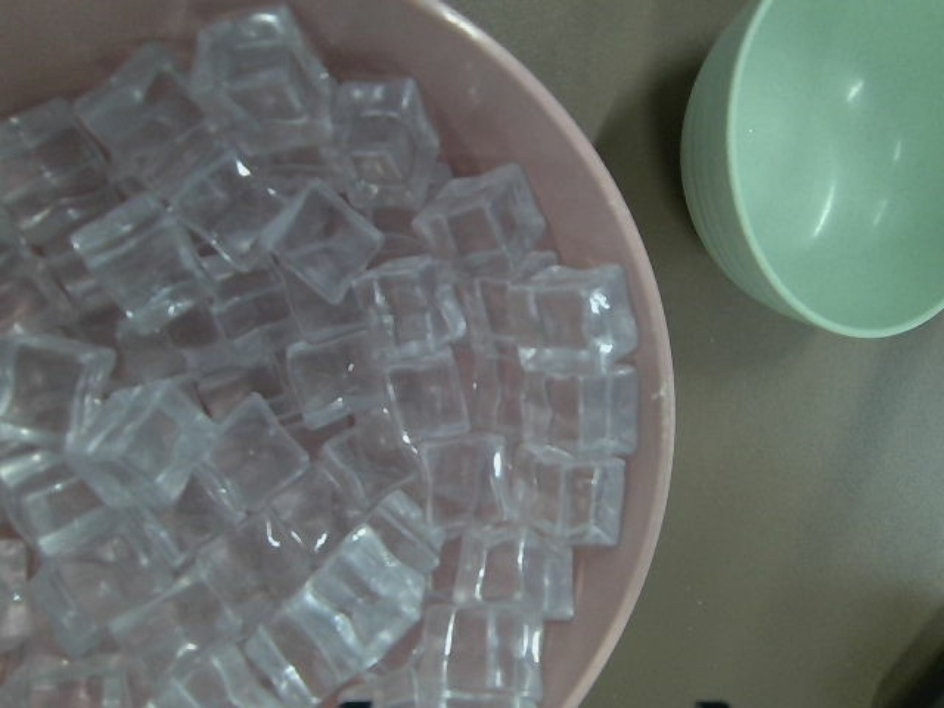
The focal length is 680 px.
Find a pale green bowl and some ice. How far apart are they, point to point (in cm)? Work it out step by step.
Pale green bowl: at (814, 132), depth ~ 28.4 cm
Ice: at (568, 494), depth ~ 17.8 cm
Gap in the image plane ~ 17.5 cm
Depth gap = 28.4 - 17.8 = 10.6 cm
Straight-line distance = sqrt(gap in the image plane**2 + depth gap**2) = sqrt(17.5**2 + 10.6**2) = 20.5 cm
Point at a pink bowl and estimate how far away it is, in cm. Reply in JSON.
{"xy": [496, 117], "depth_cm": 17.4}
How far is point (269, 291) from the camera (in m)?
0.19
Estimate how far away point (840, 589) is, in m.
0.33
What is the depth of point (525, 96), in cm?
16.3
